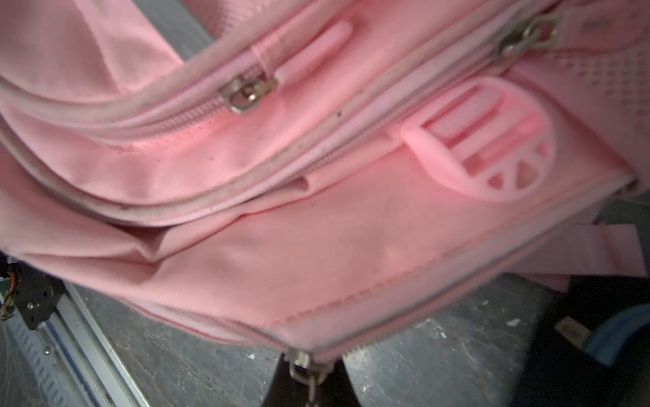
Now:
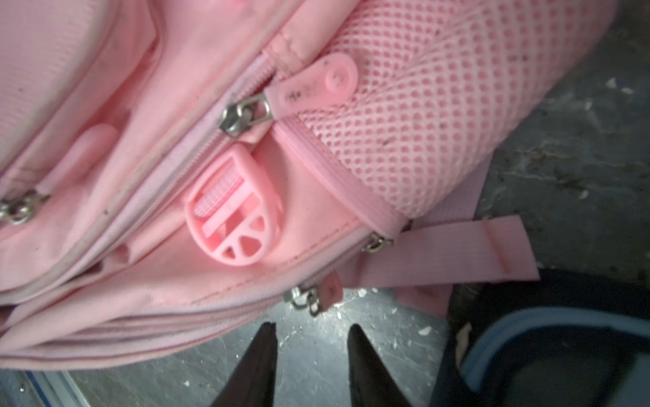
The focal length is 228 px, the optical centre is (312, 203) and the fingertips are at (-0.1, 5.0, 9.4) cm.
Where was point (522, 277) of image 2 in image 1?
[632, 274]
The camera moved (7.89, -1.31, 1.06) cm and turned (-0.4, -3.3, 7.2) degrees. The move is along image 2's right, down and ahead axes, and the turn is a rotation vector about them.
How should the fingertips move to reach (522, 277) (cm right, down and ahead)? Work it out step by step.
Same point in image 1: (632, 274)
Lens distortion: small
Without the rotation = (632, 274) rotated by (0.4, 3.3, -7.2) degrees = (681, 234)
Parallax in x = 681 - 522 = 159 px
Pixels from centre = 681 - 312 = 369 px
Depth = (focal length * move right - pixels from centre * move ahead) / parallax = (228 * 7.89 - 369 * 1.06) / 159 = (1798.92 - 391.14) / 159 = 1407.78 / 159 = 8.9 cm
Right of the camera ~ 8.2 cm
Down from the camera ~ 2.7 cm
Offset = (right, down, depth) - fingertips = (8.2, 2.7, 8.9) - (-0.1, 5.0, 9.4) = (8.3, -2.3, -0.5) cm
Would the fingertips close on that exact spot? no
